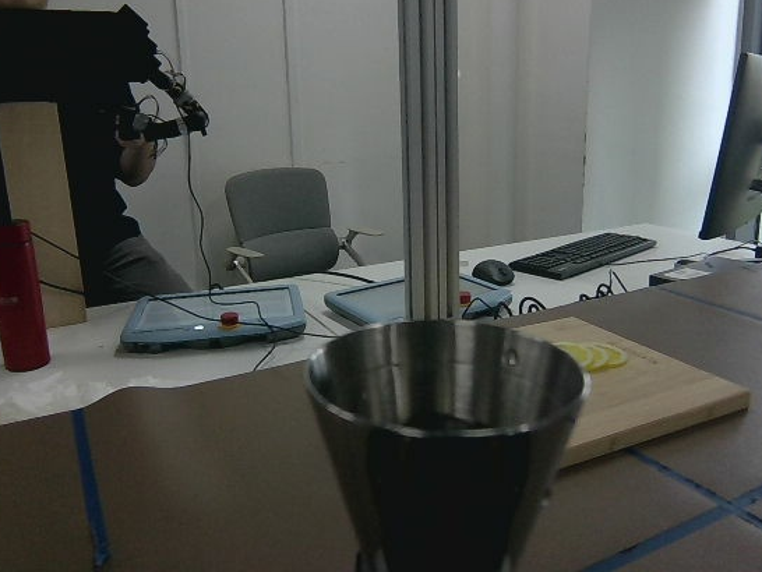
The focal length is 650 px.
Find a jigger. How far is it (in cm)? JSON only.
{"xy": [431, 454], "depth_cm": 18.9}
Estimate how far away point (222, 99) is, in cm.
251.5
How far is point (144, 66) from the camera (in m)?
1.151
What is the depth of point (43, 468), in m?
0.527
